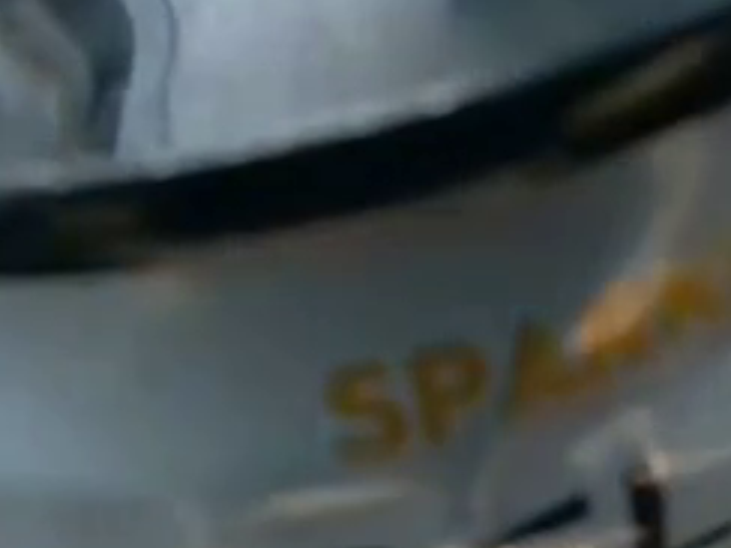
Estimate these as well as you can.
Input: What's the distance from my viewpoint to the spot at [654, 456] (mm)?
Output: 50 mm
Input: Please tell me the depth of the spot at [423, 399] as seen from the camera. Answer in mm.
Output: 46 mm
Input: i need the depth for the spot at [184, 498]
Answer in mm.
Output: 48 mm
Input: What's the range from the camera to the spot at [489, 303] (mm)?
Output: 45 mm
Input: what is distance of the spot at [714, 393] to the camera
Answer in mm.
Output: 49 mm
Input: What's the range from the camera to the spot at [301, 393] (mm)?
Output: 46 mm
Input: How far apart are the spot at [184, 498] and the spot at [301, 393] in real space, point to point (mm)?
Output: 9 mm
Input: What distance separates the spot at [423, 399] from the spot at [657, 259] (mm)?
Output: 13 mm
